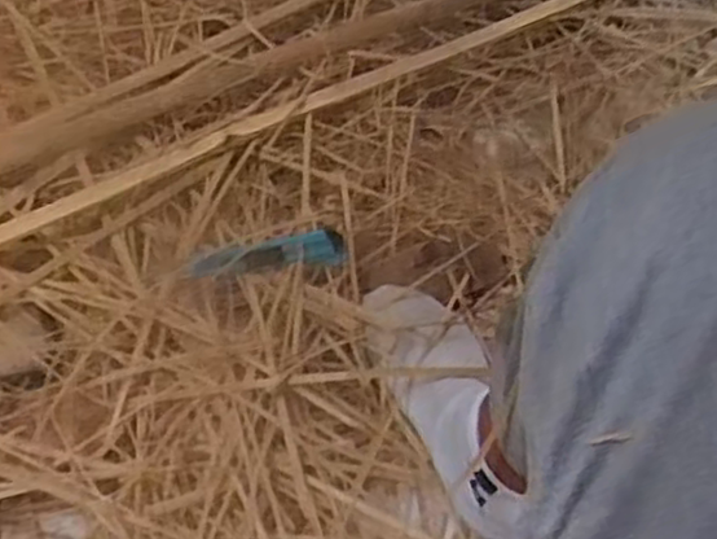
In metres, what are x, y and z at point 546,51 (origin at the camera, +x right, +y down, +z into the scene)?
(0.201, -0.233, 0.991)

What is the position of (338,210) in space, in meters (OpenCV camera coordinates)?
(-0.019, -0.056, 0.876)

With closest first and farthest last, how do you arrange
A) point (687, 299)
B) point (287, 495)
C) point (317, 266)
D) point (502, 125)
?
point (687, 299), point (287, 495), point (317, 266), point (502, 125)

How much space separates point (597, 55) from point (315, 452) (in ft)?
1.74

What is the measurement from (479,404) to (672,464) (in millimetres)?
326

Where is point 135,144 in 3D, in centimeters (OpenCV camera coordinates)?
(-22.0, -12.3, 91.5)

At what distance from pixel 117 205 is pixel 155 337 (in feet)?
0.48

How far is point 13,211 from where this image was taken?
0.88 meters

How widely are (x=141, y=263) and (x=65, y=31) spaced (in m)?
0.30

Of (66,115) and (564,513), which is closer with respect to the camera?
(564,513)

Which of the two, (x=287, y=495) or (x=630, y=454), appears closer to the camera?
(x=630, y=454)

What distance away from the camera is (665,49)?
983 mm

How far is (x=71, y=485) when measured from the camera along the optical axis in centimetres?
76.2

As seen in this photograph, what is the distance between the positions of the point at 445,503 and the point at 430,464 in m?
0.04

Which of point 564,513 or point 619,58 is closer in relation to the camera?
point 564,513

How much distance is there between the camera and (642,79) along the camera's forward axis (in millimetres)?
977

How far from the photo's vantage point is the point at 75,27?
0.99 meters

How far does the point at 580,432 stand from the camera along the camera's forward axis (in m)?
0.41

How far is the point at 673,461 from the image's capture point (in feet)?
1.25

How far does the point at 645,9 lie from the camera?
39.92 inches

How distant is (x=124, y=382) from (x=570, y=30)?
1.919ft

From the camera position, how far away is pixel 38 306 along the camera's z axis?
84.0 cm

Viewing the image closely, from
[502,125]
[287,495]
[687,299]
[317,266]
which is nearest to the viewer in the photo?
[687,299]
